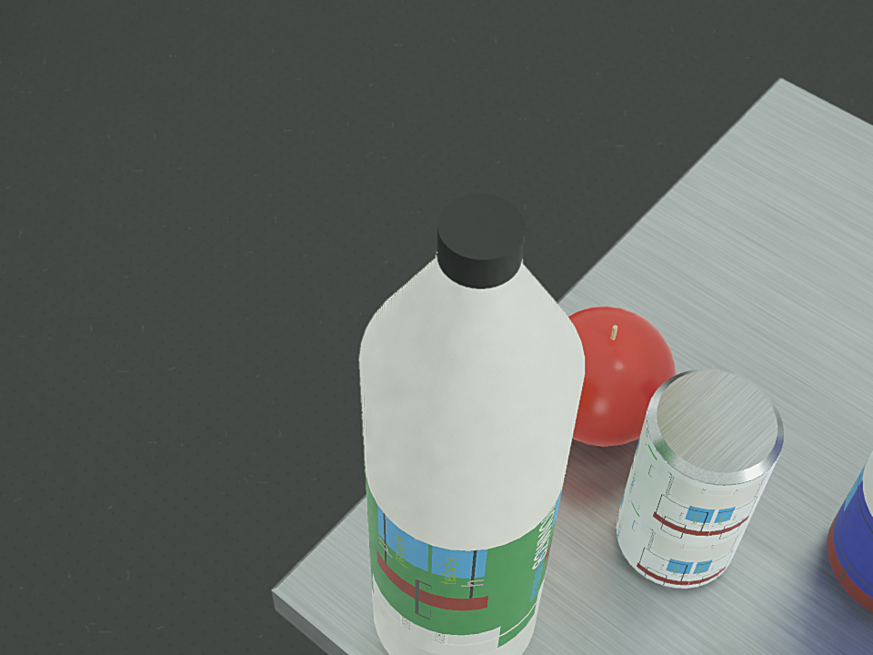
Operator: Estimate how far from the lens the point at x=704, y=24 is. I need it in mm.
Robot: ~2310 millimeters
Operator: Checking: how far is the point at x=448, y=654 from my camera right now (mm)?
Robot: ~622 millimeters
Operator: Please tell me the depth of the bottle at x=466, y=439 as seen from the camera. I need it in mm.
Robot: ~466 millimeters
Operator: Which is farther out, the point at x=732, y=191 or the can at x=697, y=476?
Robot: the point at x=732, y=191
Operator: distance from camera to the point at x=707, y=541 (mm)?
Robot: ~642 millimeters
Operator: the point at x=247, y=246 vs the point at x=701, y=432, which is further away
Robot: the point at x=247, y=246
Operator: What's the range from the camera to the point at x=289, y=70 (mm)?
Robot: ~2218 millimeters
